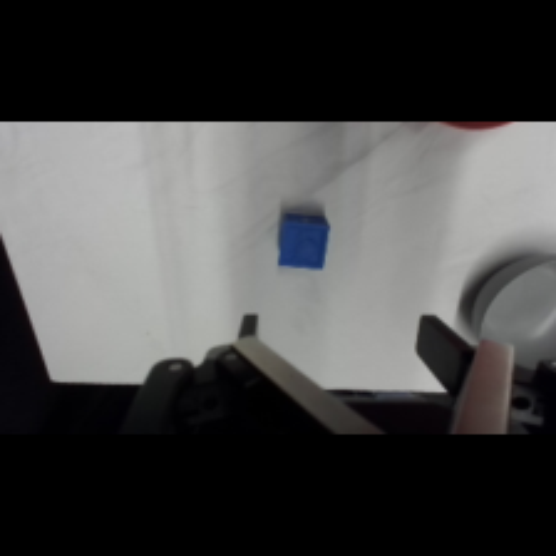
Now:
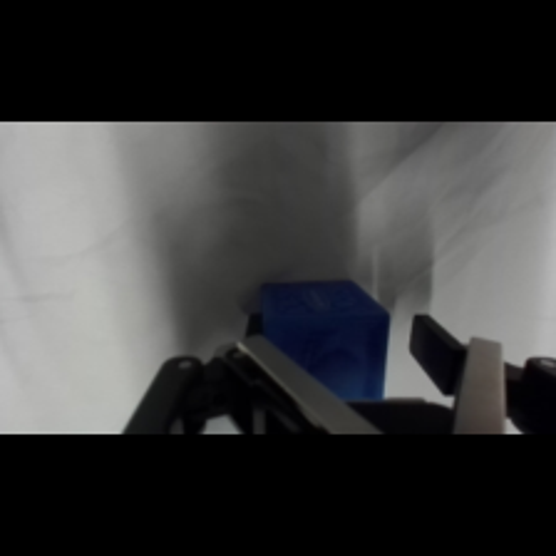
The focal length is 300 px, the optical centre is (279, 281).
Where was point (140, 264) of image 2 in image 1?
[234, 198]
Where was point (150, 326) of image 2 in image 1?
[233, 226]
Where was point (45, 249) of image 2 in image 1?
[199, 187]
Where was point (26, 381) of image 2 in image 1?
[180, 242]
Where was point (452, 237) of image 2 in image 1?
[369, 203]
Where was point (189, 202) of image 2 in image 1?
[257, 175]
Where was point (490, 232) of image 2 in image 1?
[386, 203]
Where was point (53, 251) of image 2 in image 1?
[201, 189]
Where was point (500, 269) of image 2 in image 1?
[390, 221]
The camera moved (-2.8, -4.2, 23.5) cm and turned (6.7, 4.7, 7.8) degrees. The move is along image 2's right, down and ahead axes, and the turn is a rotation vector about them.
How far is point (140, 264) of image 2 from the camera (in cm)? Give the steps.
Match in image 1: (234, 198)
Lens distortion: small
Corrected for the turn = (234, 198) rotated by (-6.7, -4.7, -7.8) degrees = (201, 242)
Shift in x = 201 − 140 = 61 px
Pixels from centre = 201 − 279 = -78 px
Depth = (focal length × move right − pixels from centre × move ahead) ÷ shift = (300 × (-2.8) − (-78) × 23.5) ÷ 61 = (-840 − (-1833)) ÷ 61 = 993 ÷ 61 = 16.3 cm
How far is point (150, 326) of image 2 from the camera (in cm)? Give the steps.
Match in image 1: (233, 226)
Lens distortion: small
Corrected for the turn = (233, 226) rotated by (-6.7, -4.7, -7.8) degrees = (204, 269)
Shift in y = 269 − 326 = -57 px
Pixels from centre = 269 − 281 = -12 px
Depth = (focal length × move down − pixels from centre × move ahead) ÷ shift = (300 × (-4.2) − (-12) × 23.5) ÷ (-57) = (-1260 − (-282)) ÷ (-57) = -978 ÷ (-57) = 17.2 cm
